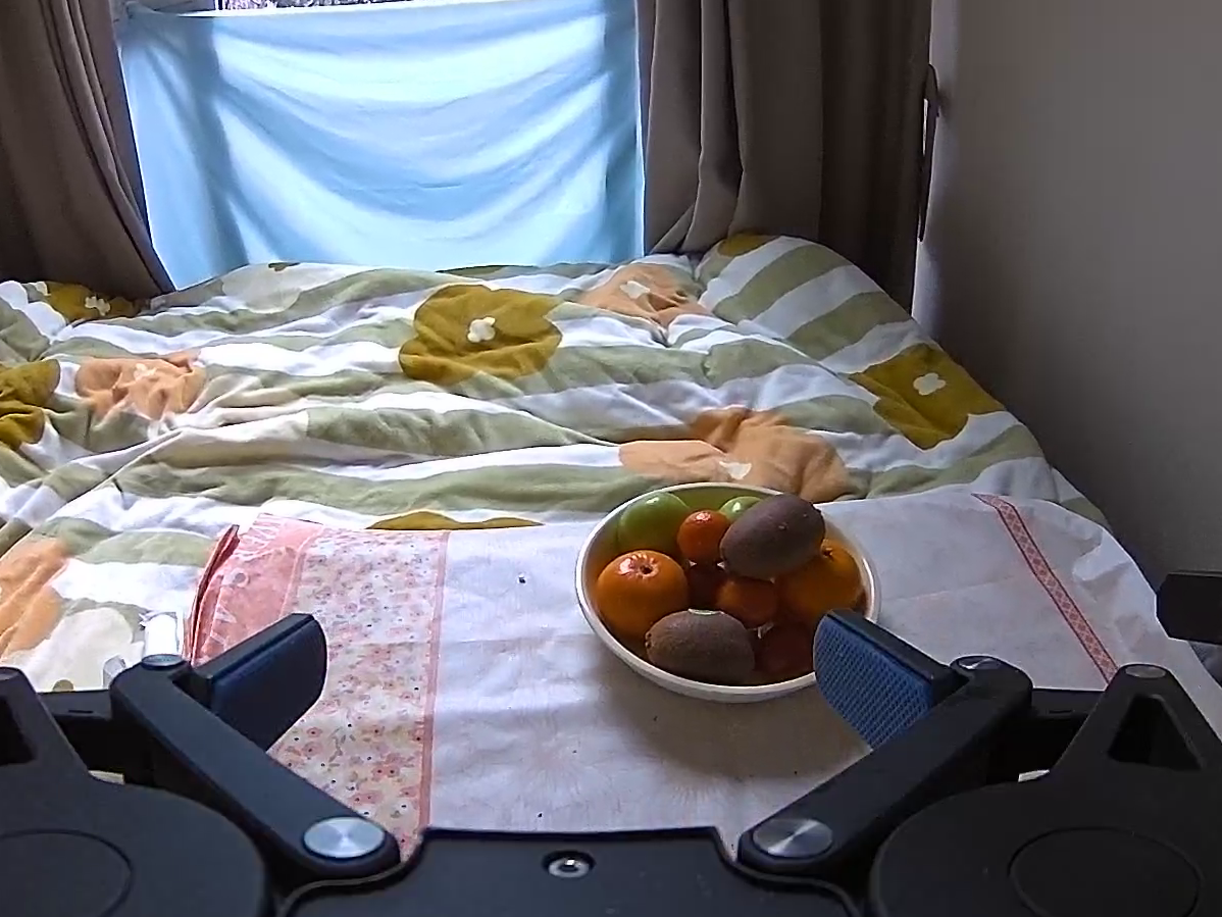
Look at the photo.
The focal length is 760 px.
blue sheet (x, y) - (388, 138)
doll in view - 0
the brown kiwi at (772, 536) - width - 4.7 cm
